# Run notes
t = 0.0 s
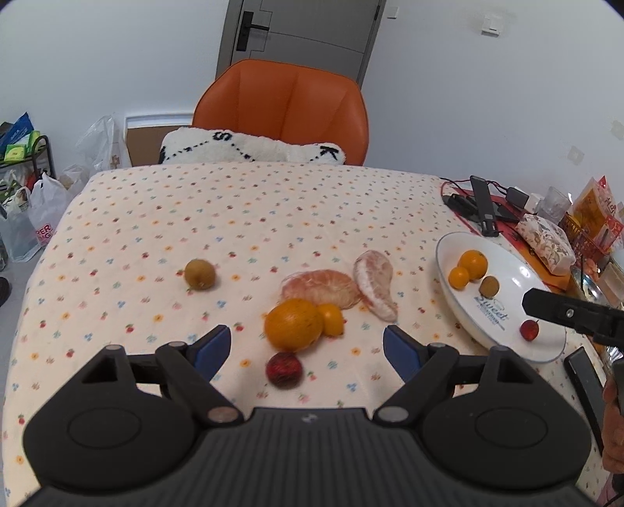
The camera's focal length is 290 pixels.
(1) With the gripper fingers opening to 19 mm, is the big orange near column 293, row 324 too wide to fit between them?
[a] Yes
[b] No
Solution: [a]
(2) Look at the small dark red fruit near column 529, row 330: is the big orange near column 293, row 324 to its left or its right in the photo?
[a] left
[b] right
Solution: [a]
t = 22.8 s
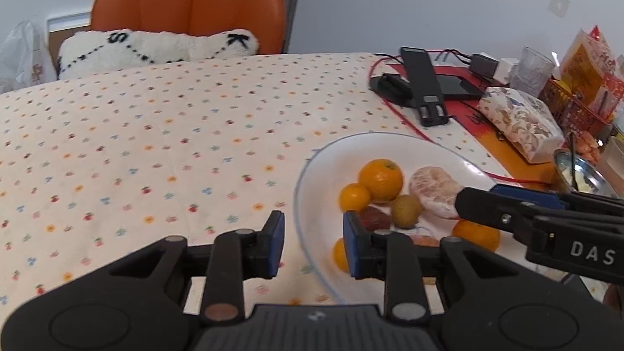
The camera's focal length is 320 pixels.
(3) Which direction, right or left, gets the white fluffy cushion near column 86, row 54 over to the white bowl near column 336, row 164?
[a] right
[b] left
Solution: [a]
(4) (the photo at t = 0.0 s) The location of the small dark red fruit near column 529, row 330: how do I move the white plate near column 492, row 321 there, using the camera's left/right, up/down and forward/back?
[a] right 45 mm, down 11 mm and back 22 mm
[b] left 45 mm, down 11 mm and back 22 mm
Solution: [a]
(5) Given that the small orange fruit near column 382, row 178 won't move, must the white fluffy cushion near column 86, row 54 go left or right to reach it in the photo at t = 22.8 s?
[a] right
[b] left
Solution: [a]
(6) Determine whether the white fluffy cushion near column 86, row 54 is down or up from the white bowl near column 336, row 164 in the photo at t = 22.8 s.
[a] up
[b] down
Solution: [a]
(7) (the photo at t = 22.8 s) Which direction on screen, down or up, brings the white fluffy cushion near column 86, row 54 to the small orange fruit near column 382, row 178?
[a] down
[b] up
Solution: [a]
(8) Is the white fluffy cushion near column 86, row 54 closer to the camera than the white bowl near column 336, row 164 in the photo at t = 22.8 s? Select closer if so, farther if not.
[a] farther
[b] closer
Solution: [a]
